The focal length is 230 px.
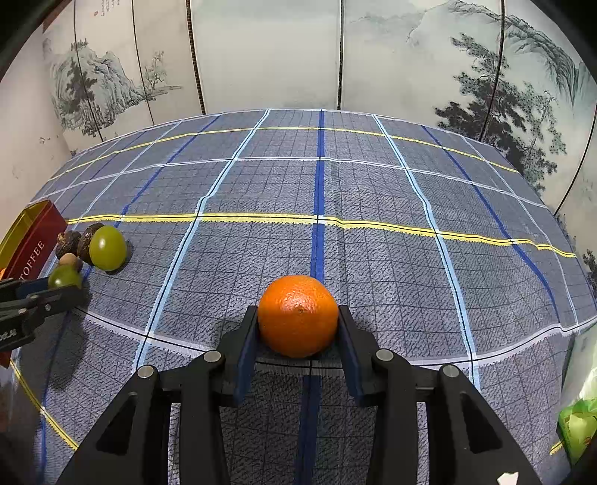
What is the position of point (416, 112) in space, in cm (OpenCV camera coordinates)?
(37.8, -44.4, 54.8)

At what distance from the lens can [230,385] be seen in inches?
2.52

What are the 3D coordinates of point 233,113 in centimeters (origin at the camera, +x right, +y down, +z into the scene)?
(-12.9, -28.7, 39.5)

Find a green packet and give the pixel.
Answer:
(578,425)

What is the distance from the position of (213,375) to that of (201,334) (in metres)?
0.060

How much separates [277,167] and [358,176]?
0.085m

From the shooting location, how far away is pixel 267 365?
108 millimetres

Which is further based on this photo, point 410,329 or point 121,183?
point 121,183

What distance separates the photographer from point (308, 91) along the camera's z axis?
2.015 feet

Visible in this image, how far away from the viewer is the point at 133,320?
0.124m

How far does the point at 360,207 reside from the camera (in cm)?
18.7

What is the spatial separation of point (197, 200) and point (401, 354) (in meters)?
0.208

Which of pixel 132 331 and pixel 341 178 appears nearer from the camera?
pixel 132 331

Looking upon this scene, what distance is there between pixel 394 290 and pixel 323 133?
0.255 m

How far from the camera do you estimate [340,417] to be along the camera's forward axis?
89mm

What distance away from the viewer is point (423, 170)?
23.5cm

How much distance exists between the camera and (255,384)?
0.334 feet

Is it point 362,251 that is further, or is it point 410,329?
point 362,251

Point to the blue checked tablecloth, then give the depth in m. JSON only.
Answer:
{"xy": [373, 194], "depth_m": 0.199}

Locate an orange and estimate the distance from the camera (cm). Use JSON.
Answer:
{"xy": [297, 315], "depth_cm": 9.6}
